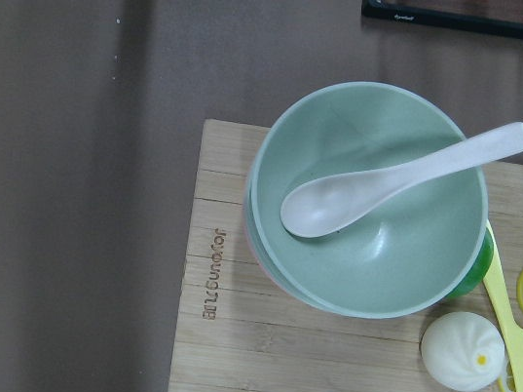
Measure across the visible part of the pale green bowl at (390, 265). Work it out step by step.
Physical size ≈ 13.4 cm
Opposite edges: (364, 316), (371, 83)
Apparent size = sqrt((371 - 364)^2 + (316 - 83)^2) = 233 px
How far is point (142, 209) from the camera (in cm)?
35.9
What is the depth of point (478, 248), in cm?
25.3
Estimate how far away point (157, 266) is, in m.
0.358
